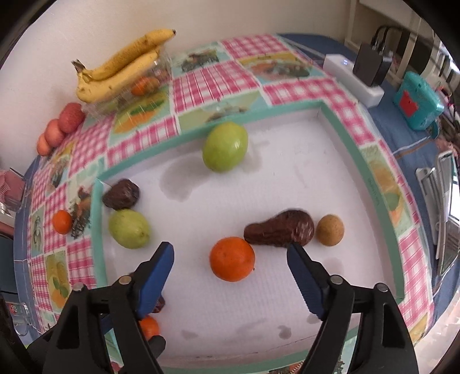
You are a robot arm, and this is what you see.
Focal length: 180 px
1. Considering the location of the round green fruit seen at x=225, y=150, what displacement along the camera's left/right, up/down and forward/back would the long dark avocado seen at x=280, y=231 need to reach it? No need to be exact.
left by 41 millimetres, up by 66 millimetres and forward by 25 millimetres
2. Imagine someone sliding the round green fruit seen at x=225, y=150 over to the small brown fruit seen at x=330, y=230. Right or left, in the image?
right
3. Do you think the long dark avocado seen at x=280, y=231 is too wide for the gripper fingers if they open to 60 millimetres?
nope
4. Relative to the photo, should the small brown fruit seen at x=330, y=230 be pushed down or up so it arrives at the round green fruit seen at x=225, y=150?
up
